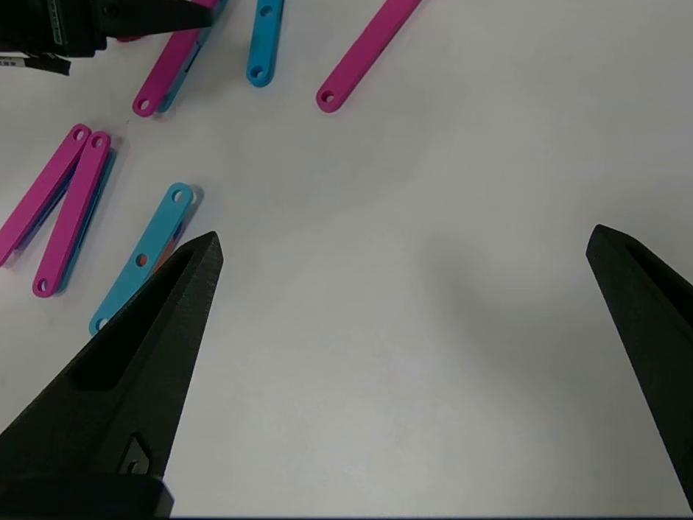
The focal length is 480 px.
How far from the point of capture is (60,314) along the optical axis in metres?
0.354

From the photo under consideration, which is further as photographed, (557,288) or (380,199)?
(380,199)

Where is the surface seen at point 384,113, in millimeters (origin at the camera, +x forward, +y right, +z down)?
(317, 25, -97)

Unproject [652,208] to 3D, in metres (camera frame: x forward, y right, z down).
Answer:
(0.256, 0.169, -0.028)

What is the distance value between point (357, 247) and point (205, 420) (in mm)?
143

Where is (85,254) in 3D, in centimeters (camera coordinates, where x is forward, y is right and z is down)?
(36.0, -19.2, -0.4)

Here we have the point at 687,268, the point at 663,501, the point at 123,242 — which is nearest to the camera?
the point at 663,501

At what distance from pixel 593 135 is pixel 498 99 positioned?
6.1cm

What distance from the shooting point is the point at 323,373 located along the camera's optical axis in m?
0.286

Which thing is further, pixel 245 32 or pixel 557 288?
pixel 245 32

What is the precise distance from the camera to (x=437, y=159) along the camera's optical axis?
0.981 ft

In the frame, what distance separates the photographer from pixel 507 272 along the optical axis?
270mm

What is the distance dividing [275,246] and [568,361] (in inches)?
7.40

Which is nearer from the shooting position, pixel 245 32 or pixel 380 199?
pixel 380 199

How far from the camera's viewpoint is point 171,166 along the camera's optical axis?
0.357m

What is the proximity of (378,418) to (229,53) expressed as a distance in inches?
11.21

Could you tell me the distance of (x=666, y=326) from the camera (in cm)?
8.7

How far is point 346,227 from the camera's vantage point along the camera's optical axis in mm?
305

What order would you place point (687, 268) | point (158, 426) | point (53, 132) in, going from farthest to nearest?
point (53, 132) > point (687, 268) > point (158, 426)

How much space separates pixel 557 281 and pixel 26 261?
38.0 cm

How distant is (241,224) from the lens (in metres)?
0.328

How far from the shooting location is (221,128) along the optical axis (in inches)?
13.87

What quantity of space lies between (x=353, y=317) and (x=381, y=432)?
2.68 inches
